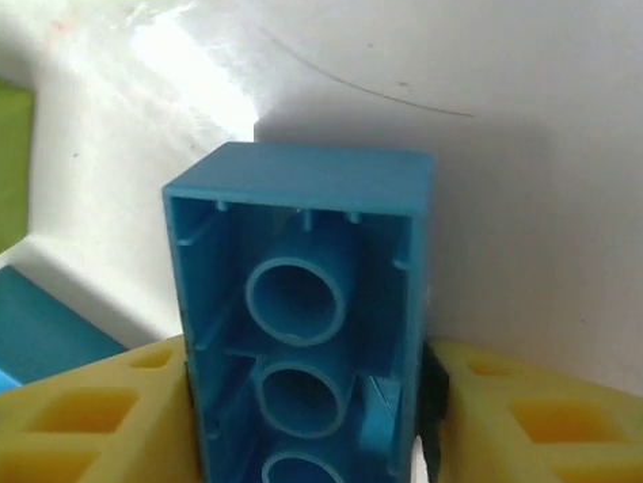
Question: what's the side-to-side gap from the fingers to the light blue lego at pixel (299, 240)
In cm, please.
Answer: 0.3 centimeters left

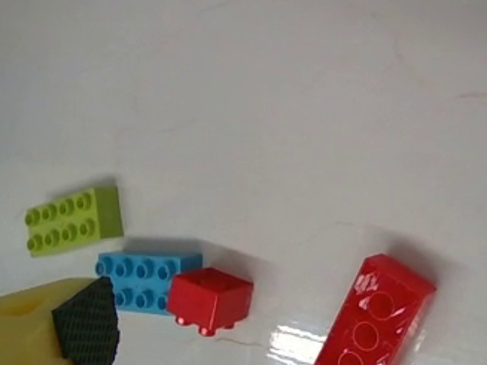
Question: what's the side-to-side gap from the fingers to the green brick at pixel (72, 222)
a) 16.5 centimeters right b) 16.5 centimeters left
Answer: b

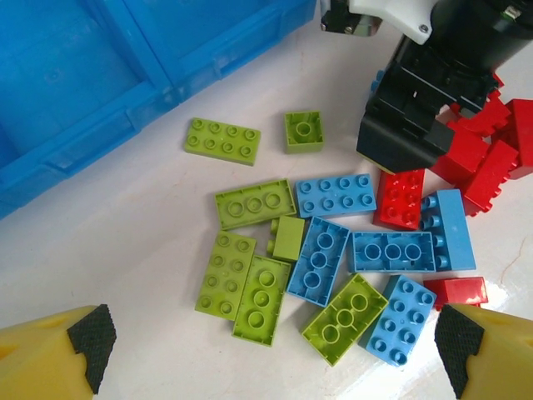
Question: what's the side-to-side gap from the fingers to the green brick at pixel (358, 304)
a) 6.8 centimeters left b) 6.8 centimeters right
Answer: b

